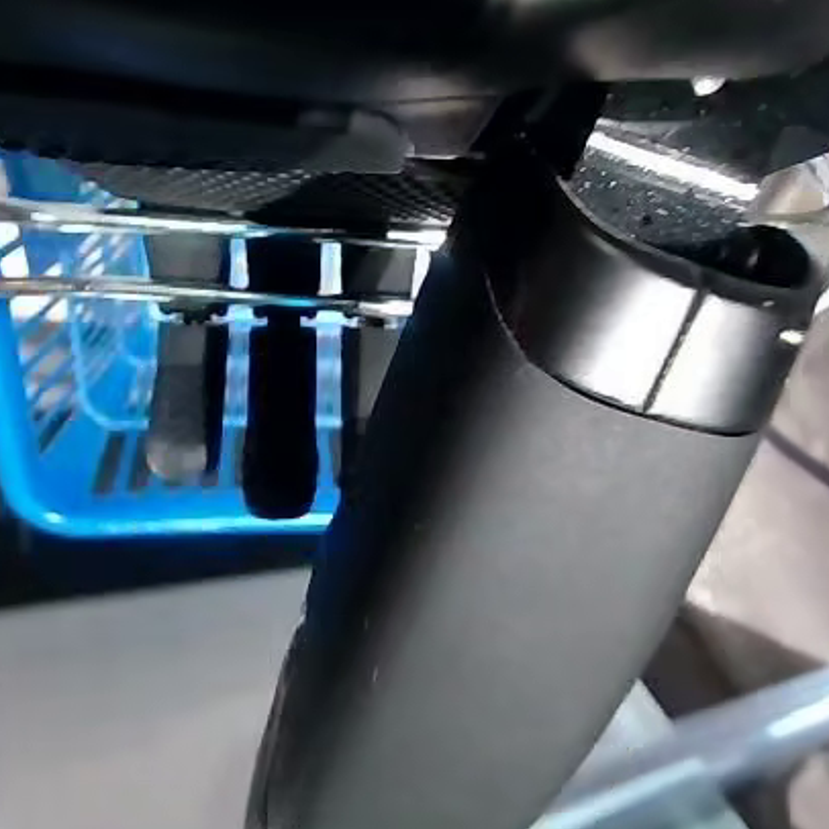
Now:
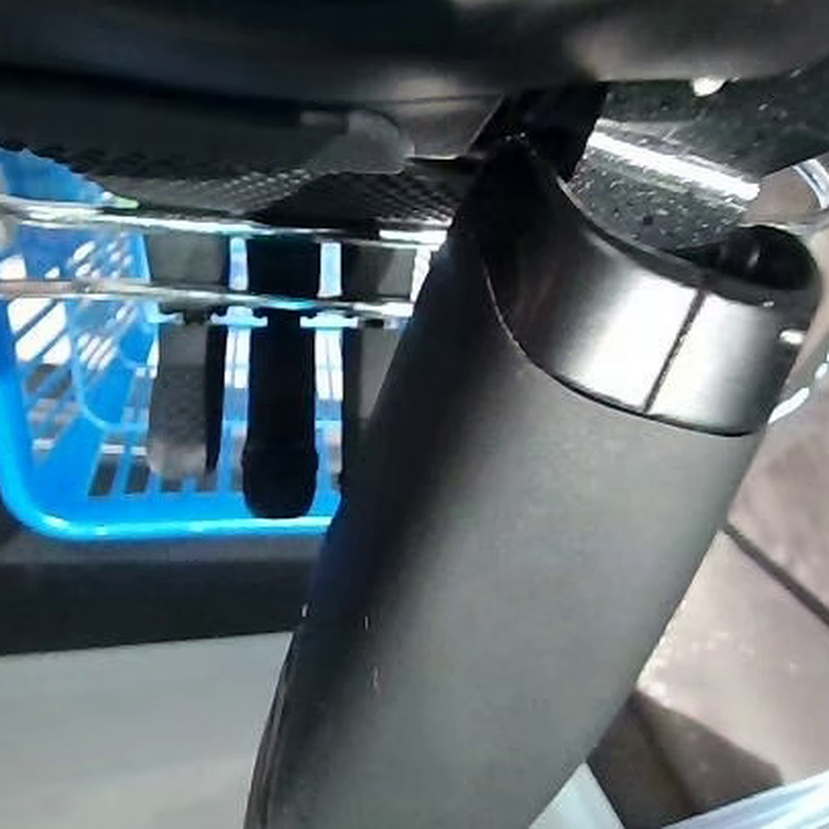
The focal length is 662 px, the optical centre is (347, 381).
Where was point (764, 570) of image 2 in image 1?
[805, 469]
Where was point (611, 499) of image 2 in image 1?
moved
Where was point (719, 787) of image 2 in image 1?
[767, 680]
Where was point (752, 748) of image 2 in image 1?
[798, 643]
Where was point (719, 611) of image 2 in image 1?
[762, 514]
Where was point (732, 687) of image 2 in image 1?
[775, 584]
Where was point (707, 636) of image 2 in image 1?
[748, 537]
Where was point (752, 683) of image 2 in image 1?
[796, 579]
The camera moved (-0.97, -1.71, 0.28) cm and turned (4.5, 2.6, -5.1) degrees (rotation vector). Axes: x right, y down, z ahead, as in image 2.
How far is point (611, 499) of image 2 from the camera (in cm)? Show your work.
Same point in image 1: it moved, so can't triangulate
Estimated depth ≈ 8.2 cm
